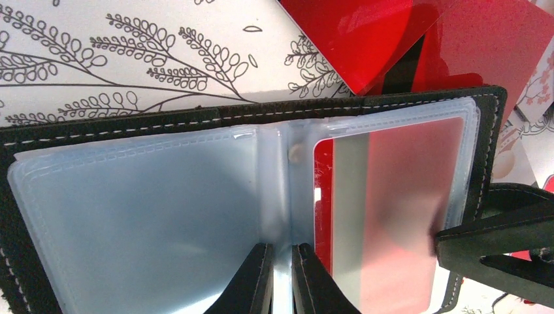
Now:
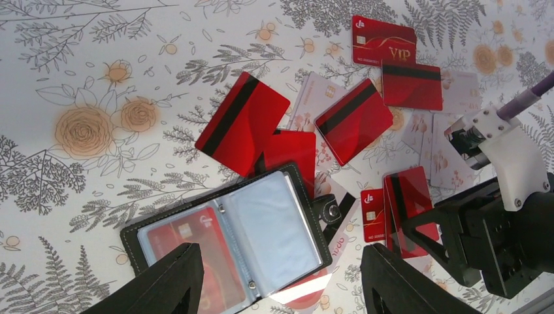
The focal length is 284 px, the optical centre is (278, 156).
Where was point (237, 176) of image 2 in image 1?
[334, 84]
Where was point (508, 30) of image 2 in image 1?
out of view
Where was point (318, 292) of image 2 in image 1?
out of view
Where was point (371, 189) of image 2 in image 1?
out of view
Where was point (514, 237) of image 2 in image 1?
out of view
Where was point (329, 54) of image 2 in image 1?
out of view
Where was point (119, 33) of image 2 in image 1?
out of view
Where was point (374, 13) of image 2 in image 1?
out of view
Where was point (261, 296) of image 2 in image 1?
out of view
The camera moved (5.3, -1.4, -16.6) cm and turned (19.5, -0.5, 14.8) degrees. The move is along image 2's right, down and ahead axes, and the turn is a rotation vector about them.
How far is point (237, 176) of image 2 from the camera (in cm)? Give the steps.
Match in image 1: (334, 84)
Lens distortion: small
Corrected for the turn = (334, 84) rotated by (-19.5, 0.5, -14.8) degrees = (327, 169)
Shift in x = 327 − 237 = 90 px
Pixels from centre = 327 − 278 = 49 px
Depth = (focal length × move right − pixels from centre × move ahead) ÷ shift = (284 × 5.3 − 49 × (-16.6)) ÷ 90 = (1505.2 − (-813.4)) ÷ 90 = 2318.6 ÷ 90 = 25.8 cm
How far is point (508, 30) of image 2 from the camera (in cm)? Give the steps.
Match in image 1: out of view, so can't triangulate
Depth by eye ≈ 38.8 cm
